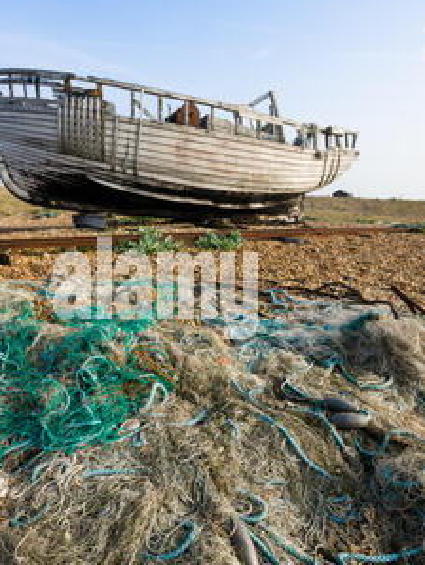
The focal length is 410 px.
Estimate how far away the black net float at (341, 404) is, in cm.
268.8
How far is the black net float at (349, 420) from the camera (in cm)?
255.7
